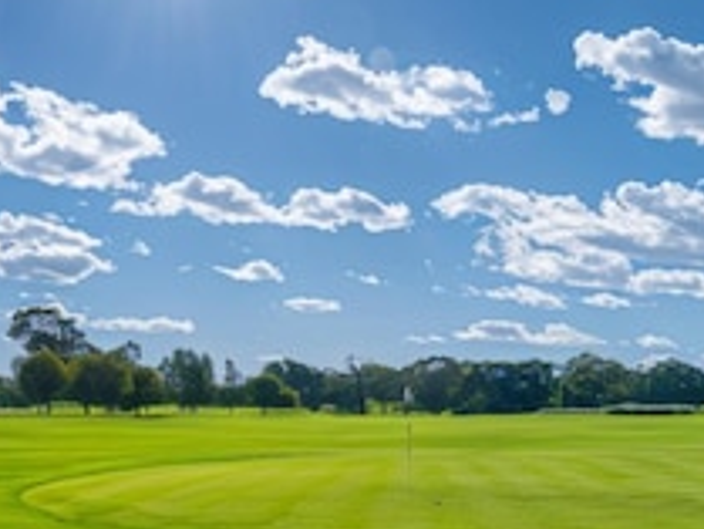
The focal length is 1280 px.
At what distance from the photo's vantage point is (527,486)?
146 ft

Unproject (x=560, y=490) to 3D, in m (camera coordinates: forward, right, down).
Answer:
(42.68, 7.03, 7.48)

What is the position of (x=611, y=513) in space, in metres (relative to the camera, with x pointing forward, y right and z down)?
(35.26, 7.22, 6.86)

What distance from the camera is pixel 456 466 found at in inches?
2245

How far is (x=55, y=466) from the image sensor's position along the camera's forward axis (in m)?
62.1

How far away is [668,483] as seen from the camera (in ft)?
146

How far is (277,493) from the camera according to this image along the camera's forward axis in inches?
1696

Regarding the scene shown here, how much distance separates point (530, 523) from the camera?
110 ft

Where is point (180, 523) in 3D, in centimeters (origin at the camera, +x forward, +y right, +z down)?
(3527, -436, 676)

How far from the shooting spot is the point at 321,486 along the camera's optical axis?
151ft

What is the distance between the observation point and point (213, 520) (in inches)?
1398

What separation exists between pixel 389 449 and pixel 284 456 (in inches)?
394

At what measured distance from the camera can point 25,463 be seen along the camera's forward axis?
6491 cm
